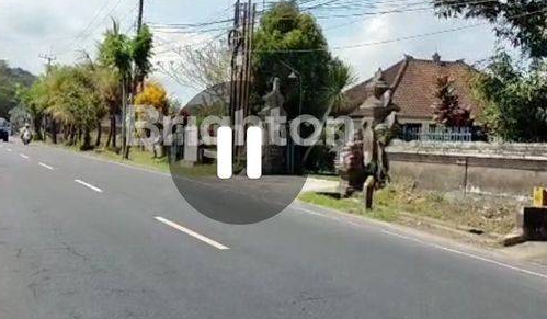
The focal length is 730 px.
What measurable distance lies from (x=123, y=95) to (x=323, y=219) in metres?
26.6

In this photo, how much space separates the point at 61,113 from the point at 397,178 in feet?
110

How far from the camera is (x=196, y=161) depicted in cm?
3024

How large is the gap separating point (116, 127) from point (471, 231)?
3637 cm

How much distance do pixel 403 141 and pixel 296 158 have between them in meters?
8.56

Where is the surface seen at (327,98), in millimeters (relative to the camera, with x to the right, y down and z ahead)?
(2409, -2762, 32813)

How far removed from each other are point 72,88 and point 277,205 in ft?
109

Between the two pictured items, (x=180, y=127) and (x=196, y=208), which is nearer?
(x=196, y=208)

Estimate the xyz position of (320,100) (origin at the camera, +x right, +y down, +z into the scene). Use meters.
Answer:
(2.13, -2.68, 32.99)

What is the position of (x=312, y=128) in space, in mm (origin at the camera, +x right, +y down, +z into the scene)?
(1621, -1268, 30095)

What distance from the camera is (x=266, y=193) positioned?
19.0 metres

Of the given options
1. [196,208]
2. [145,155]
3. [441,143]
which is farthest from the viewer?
[145,155]

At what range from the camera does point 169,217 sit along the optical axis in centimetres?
1316

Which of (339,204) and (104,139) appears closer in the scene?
(339,204)

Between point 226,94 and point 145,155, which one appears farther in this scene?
point 145,155

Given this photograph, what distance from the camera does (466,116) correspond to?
29291 mm

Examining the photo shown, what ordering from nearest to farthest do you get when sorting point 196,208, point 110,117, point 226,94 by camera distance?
point 196,208 < point 226,94 < point 110,117

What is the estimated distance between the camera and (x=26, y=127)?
54706 mm

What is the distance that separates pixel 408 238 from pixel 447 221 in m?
2.04

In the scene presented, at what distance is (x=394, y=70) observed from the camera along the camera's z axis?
42983mm

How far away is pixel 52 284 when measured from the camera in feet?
25.1

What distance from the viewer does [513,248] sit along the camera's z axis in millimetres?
11716

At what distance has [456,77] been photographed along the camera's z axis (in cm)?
3840
